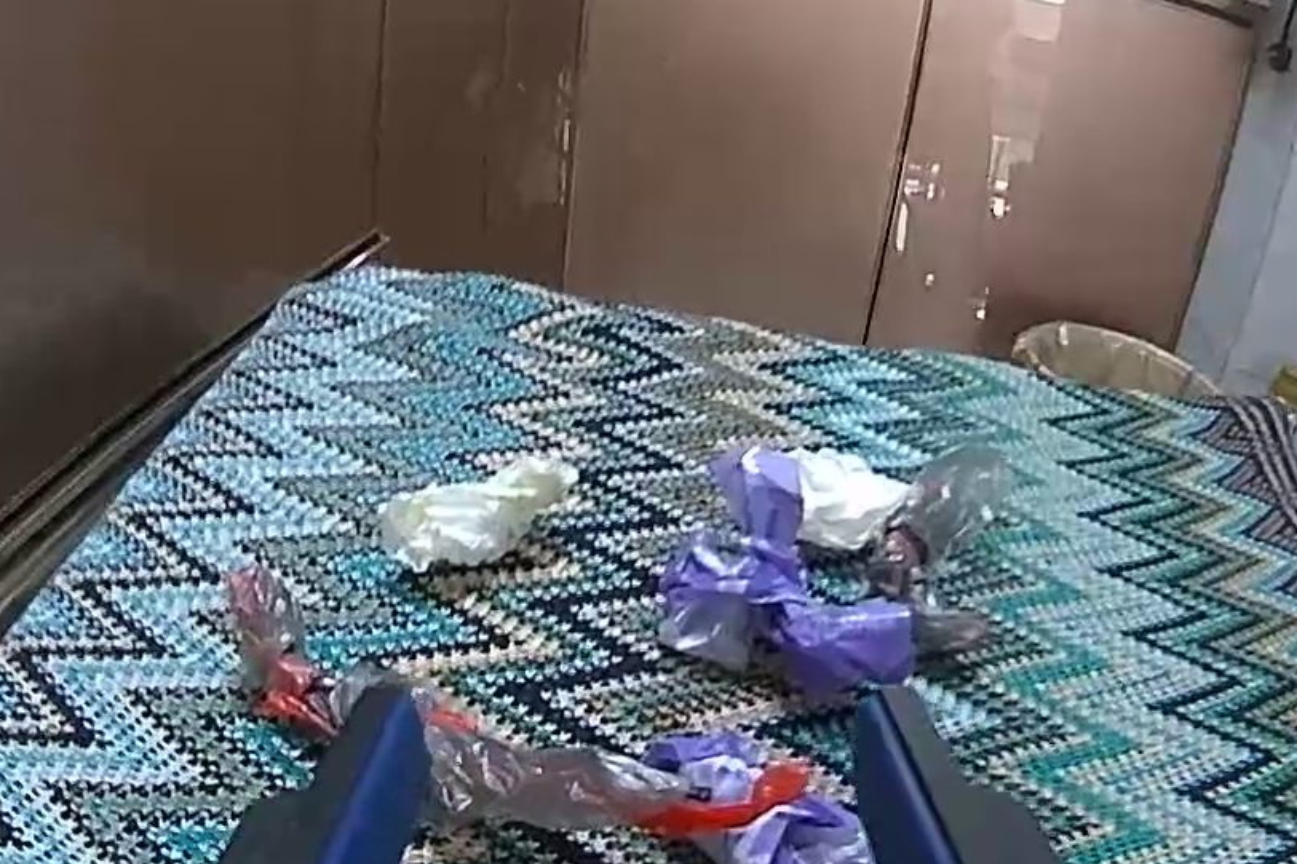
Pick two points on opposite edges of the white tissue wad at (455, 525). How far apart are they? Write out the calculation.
True size ≈ 7.4 cm
Opposite edges: (385, 547), (573, 489)
Size in pixels = sqrt((573 - 385)^2 + (547 - 489)^2) = 197 px
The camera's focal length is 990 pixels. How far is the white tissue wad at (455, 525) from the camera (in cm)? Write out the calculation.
Depth = focal length * true size / size in pixels = 990 * 7.4 / 197 = 37.2 cm
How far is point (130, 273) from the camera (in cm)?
48.1
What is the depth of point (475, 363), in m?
0.489
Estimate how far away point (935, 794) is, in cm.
9.5
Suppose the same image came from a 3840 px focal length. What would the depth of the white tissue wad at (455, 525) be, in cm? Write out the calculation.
Depth = focal length * true size / size in pixels = 3840 * 7.4 / 197 = 144.2 cm
